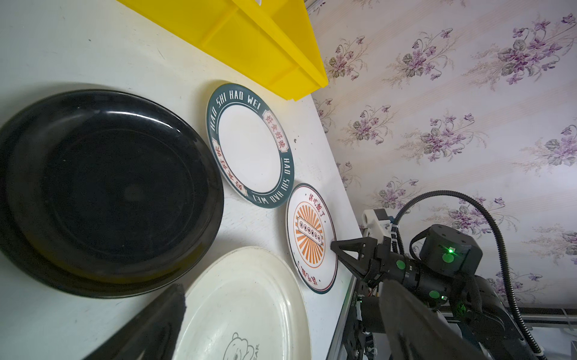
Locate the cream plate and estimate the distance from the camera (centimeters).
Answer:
(243, 305), 22.2 centimeters

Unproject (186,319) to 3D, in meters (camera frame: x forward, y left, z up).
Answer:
(0.173, 0.084, -0.114)

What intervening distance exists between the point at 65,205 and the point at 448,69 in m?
0.772

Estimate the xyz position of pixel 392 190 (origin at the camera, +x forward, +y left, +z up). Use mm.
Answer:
(673, -357, -41)

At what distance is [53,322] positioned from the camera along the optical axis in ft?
0.390

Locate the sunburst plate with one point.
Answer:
[310, 237]

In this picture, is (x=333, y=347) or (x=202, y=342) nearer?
(x=202, y=342)

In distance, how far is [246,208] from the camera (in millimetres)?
270

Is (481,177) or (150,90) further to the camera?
(481,177)

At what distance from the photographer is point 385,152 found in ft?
2.156

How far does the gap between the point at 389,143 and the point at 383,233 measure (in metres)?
0.355

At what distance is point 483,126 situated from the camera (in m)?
0.539

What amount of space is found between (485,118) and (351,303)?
0.564 metres

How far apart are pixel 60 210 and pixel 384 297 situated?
0.191 meters

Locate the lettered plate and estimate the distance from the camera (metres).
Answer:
[249,146], 0.304 metres

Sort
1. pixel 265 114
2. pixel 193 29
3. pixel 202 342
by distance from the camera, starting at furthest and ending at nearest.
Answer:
pixel 265 114 → pixel 193 29 → pixel 202 342

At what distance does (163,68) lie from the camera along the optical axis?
0.228m

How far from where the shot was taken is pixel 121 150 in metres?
0.163

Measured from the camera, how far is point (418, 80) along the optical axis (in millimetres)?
579

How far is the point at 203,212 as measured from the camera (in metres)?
0.207
